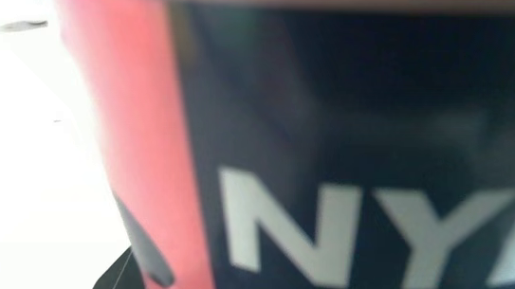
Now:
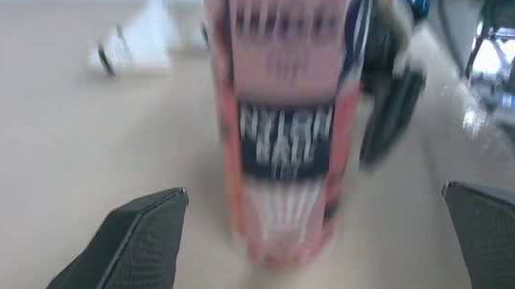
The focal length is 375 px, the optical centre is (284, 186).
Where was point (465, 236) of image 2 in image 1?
on the gripper
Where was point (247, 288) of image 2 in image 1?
out of view
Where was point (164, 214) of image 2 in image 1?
on the gripper
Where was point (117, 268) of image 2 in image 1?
on the gripper
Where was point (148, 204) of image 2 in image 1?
on the gripper
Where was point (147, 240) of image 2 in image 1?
on the gripper
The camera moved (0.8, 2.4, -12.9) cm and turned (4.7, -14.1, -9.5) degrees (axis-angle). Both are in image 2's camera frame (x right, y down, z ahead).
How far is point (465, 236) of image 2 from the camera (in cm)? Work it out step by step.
Match in image 1: it moves with the camera, so can't triangulate
Estimated depth ≈ 9.2 cm
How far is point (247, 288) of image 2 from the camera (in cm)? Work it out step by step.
Match in image 1: out of view, so can't triangulate
Estimated depth ≈ 19.4 cm
